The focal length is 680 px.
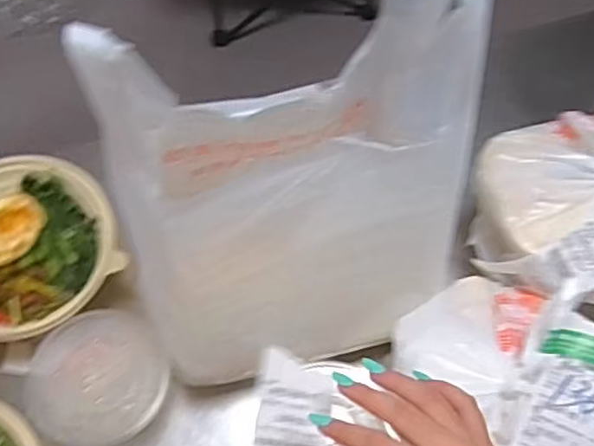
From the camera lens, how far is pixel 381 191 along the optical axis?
0.474 m

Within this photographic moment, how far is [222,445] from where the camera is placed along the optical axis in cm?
57.8

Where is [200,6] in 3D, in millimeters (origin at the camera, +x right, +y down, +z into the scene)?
(-248, -550, 1773)

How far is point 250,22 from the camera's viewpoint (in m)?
1.694

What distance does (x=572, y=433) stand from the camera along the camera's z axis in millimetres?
479

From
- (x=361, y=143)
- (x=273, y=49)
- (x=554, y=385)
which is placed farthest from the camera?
(x=273, y=49)

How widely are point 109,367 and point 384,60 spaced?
33.1 cm

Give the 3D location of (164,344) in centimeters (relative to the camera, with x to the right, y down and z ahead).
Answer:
(-10.7, 9.8, 54.0)

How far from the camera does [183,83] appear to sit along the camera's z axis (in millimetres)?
1763

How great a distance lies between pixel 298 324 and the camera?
542 millimetres

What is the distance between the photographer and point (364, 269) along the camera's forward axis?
0.522 metres

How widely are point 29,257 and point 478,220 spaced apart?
407mm

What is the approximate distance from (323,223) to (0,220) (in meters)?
0.303

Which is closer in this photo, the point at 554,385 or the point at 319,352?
the point at 554,385

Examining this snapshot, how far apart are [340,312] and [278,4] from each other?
4.189 feet

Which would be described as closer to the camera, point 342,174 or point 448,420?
point 448,420

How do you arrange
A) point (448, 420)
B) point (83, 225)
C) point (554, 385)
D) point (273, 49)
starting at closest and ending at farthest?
point (448, 420), point (554, 385), point (83, 225), point (273, 49)

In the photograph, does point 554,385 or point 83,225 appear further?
point 83,225

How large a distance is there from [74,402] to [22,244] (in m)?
0.152

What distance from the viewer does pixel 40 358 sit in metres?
0.554

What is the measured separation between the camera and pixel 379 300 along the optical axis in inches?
21.68

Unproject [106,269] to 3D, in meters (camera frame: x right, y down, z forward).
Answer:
(-0.169, 0.042, 0.598)

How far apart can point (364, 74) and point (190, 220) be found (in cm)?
18.0
